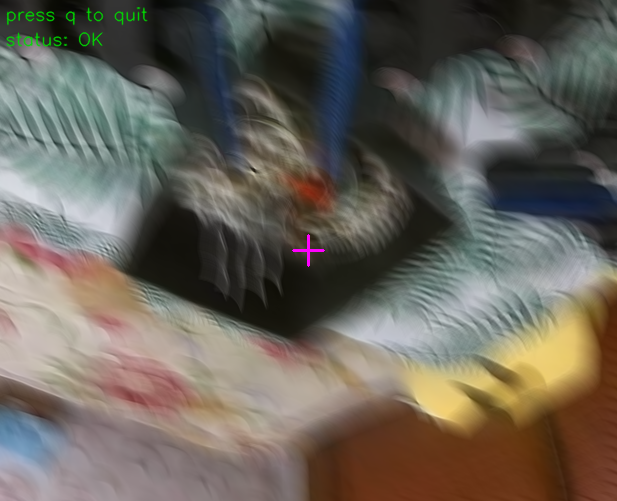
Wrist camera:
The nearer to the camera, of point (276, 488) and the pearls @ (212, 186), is the pearls @ (212, 186).
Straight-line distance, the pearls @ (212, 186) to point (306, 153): 5 cm.
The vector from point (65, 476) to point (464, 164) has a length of 199 cm.
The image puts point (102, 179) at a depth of 22 cm.
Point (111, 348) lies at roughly 86 cm from the camera.
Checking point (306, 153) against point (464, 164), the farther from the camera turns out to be point (464, 164).
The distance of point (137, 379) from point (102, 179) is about 91 cm.
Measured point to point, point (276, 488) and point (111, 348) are 163 cm apart.
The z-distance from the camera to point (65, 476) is 142 cm.
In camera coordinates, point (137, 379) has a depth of 97 cm.
